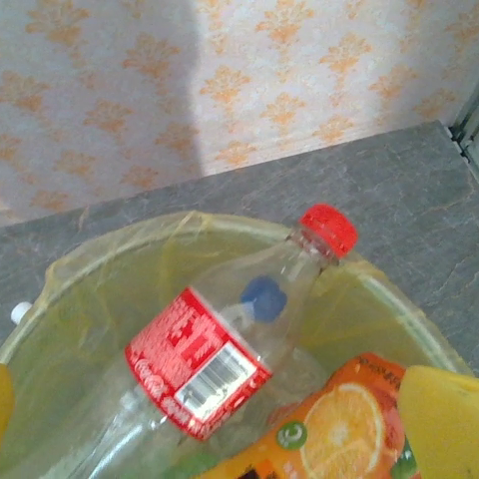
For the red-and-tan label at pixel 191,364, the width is six centimetres.
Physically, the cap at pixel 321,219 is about three centimetres in length.
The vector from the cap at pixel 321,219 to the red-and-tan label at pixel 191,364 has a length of nine centimetres.
